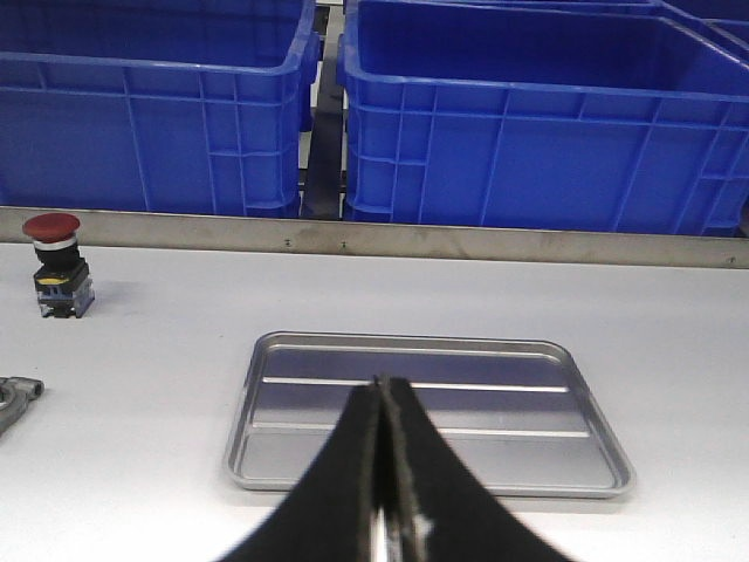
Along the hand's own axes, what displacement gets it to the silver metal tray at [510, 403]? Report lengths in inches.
3.6 in to the right, 6.1 in down, 9.5 in forward
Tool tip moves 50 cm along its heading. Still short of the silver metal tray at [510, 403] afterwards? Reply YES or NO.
NO
